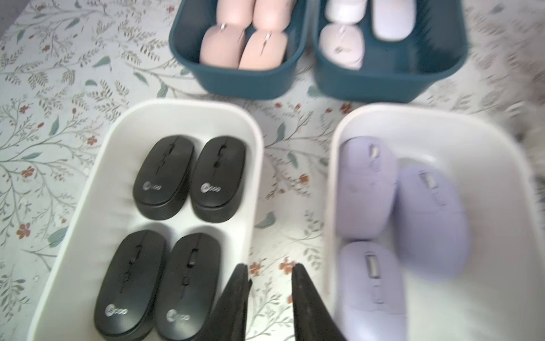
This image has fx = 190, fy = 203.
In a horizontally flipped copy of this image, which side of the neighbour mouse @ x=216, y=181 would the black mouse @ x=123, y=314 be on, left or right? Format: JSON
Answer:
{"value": "right"}
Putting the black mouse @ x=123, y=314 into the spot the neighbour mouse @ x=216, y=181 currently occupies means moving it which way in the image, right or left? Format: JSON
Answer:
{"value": "right"}
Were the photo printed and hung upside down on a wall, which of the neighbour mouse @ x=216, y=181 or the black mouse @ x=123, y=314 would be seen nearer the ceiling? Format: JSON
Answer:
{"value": "the black mouse"}
